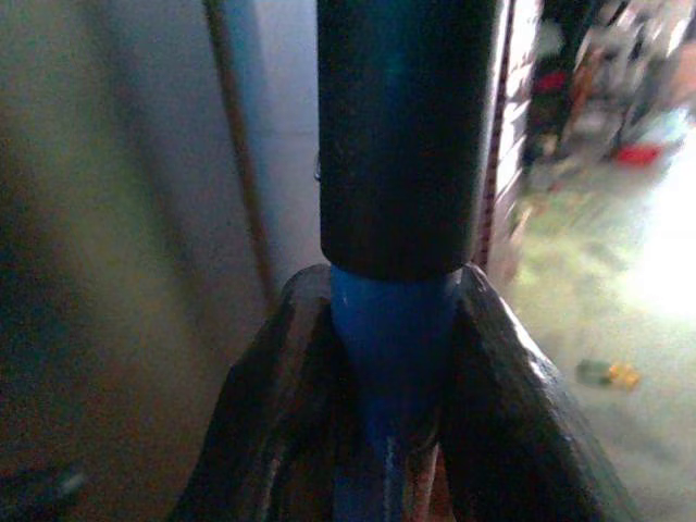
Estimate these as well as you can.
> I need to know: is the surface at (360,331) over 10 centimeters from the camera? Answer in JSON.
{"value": false}
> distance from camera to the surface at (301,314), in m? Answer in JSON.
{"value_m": 0.068}
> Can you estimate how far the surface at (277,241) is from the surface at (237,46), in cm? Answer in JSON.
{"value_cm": 32.4}
